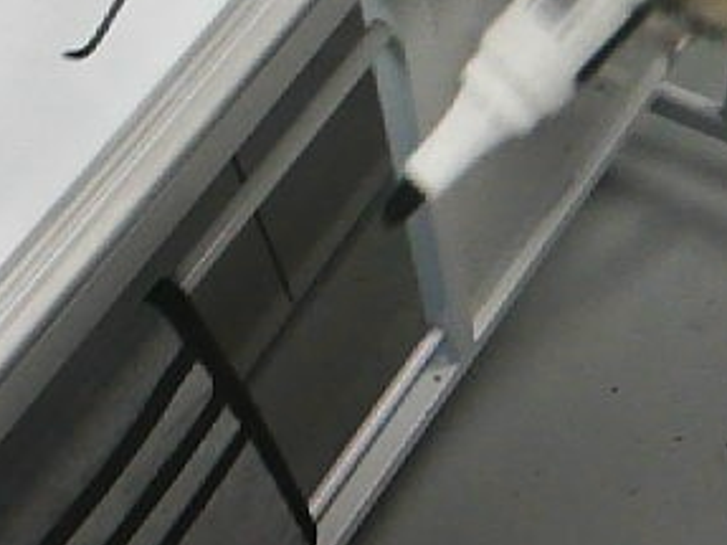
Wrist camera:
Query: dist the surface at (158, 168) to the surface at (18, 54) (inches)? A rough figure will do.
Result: 2 in
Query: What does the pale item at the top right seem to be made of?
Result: Plastic
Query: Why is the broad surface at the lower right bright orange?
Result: That surface is grey, not bright orange.
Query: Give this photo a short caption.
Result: Black-tipped marker near a metal-edged frame
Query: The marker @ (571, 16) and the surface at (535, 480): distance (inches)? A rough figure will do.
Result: 40 in
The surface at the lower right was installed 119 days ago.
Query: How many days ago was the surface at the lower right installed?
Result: It was installed 119 days ago.
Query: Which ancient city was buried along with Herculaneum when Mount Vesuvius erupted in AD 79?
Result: Pompeii was buried in that eruption.
